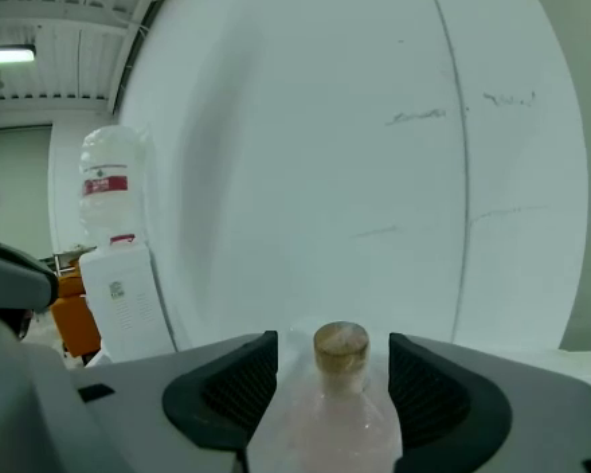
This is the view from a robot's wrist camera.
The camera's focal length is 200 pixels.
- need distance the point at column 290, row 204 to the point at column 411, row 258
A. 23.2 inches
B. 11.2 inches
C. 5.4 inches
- C
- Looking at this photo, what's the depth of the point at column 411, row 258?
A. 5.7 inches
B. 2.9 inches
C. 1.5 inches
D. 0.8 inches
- A
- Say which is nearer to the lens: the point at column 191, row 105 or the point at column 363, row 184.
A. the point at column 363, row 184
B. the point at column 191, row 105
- A
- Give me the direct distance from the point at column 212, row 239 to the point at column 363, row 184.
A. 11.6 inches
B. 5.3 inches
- A
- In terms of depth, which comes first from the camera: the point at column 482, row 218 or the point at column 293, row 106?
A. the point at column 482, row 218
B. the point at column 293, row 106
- A
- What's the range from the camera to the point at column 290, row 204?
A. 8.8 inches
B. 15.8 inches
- A
